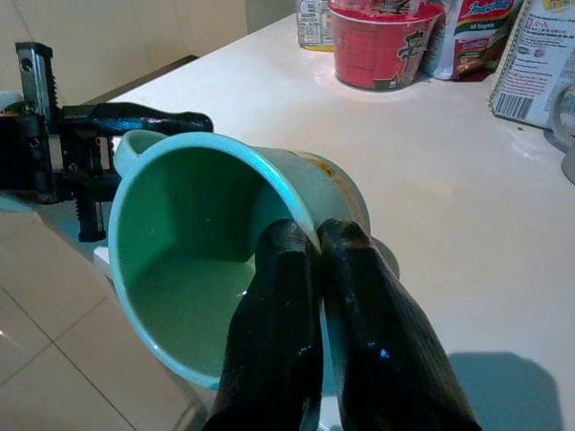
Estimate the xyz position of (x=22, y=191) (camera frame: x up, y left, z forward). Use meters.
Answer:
(0.009, 0.125, 0.170)

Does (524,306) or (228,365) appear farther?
(524,306)

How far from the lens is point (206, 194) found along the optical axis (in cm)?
15.4

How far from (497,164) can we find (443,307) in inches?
7.01

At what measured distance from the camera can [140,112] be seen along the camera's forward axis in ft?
0.572

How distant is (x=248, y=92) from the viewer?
45.8 centimetres

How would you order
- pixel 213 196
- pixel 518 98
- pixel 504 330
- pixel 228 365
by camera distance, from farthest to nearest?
pixel 518 98, pixel 504 330, pixel 213 196, pixel 228 365

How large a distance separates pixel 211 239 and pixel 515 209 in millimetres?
254

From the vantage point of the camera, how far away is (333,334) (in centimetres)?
7.4

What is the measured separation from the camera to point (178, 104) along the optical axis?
0.444 metres

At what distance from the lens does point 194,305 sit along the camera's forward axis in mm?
142

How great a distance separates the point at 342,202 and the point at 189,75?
0.449m

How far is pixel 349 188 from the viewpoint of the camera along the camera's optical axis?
14.8 cm

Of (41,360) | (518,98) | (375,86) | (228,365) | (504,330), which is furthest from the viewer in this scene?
(41,360)

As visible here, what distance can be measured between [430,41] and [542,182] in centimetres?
23.1

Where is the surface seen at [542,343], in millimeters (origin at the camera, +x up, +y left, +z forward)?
(-79, -152, 210)

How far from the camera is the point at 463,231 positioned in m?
0.276

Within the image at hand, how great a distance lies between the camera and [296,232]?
0.088 metres

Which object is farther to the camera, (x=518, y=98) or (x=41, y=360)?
(x=41, y=360)

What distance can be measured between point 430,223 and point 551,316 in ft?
0.320

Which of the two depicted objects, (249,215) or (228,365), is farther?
(249,215)

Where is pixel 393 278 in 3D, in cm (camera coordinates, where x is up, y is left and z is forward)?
(-1.4, -2.2, 7.2)

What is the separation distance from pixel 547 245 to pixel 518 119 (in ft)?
0.584
